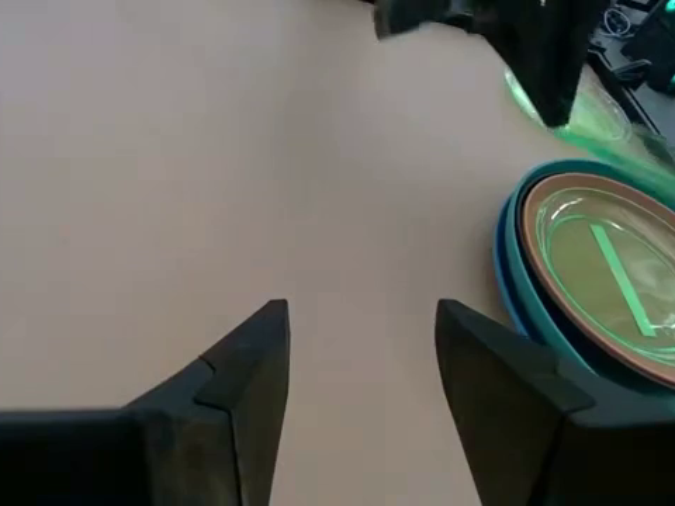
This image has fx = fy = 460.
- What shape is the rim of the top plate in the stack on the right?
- Round
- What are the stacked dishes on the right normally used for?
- They are normally used for holding or serving food.
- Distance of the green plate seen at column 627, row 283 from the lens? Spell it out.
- thirty-six centimetres
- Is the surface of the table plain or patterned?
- Plain
